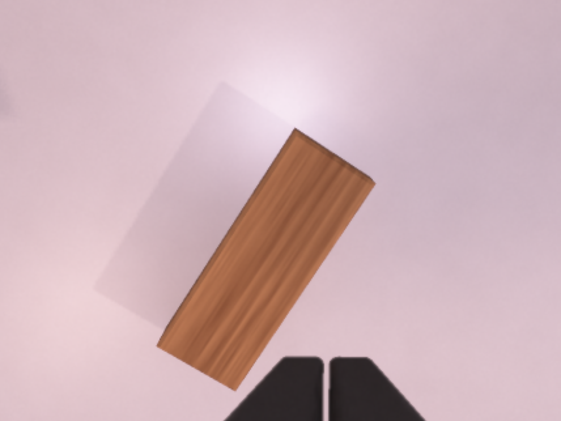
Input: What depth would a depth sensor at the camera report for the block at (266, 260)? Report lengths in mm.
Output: 143 millimetres
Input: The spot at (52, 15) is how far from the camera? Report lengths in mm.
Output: 148 millimetres
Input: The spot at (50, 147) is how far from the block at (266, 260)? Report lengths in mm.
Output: 60 millimetres
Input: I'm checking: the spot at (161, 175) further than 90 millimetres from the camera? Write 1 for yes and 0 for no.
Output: 1
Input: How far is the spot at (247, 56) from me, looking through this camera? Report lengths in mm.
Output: 149 millimetres
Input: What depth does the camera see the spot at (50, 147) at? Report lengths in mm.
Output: 153 millimetres
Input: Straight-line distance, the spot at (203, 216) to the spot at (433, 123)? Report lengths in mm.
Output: 62 millimetres
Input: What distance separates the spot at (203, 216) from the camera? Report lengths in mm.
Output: 156 millimetres
